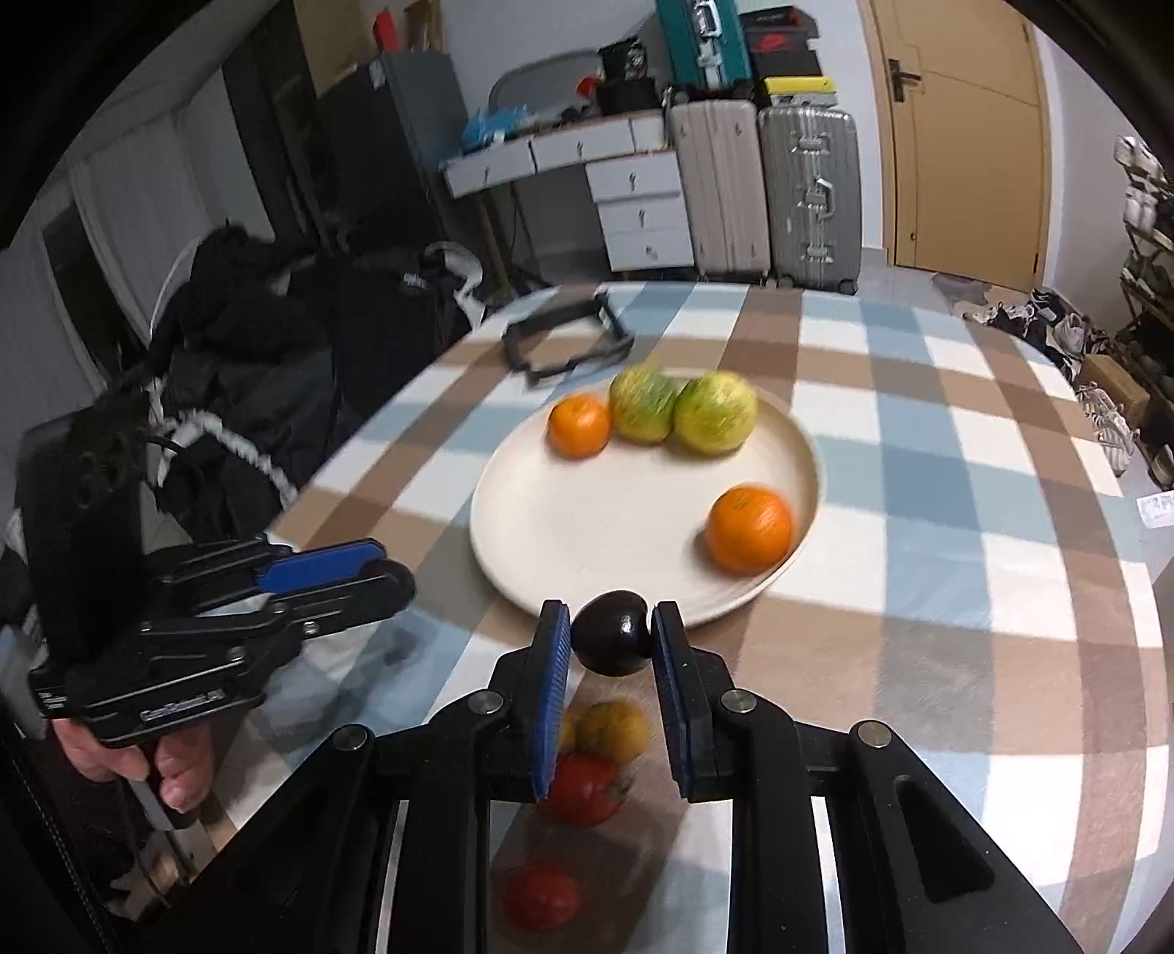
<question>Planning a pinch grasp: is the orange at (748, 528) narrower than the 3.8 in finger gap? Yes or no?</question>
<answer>yes</answer>
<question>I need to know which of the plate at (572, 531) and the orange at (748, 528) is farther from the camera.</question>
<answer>the plate</answer>
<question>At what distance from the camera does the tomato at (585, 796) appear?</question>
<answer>about 5.3 in</answer>
